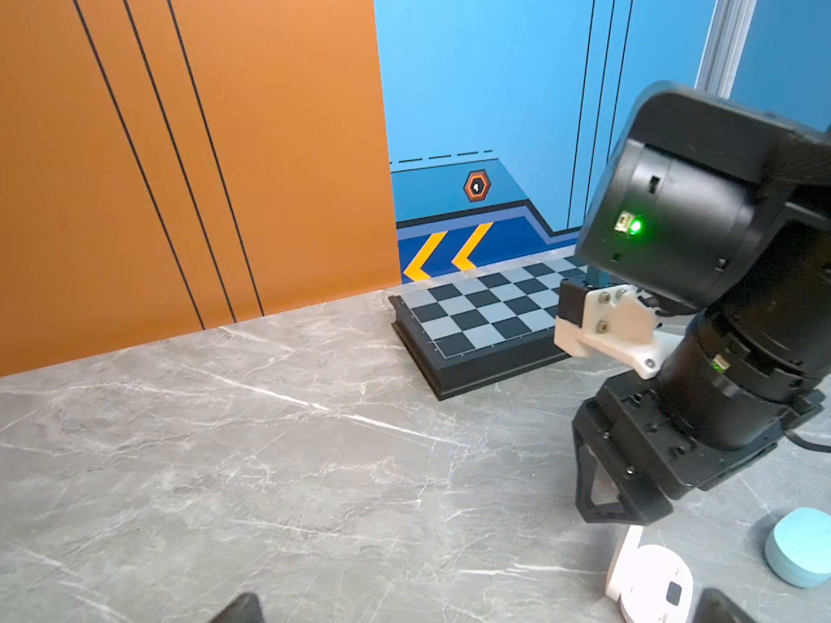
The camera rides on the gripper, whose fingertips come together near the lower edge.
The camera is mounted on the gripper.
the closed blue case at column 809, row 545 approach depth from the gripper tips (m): 0.16
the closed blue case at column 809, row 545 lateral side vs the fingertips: right
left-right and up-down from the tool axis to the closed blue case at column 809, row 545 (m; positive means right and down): (0.23, 0.15)
